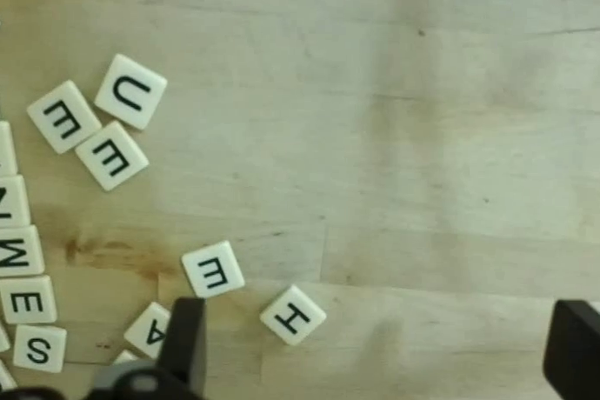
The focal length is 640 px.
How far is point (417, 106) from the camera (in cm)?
21.6
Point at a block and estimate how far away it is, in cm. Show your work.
Pixel: (130, 92)
Endpoints: (105, 79), (157, 105)
Size in pixels = √((157 - 105)² + (105 - 79)²) = 58 px
Physical size ≈ 1.9 cm
Distance from the camera = focal length × physical size / size in pixels = 640 × 1.9 / 58 = 21.0 cm
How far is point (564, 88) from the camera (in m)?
0.213
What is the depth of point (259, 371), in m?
0.257
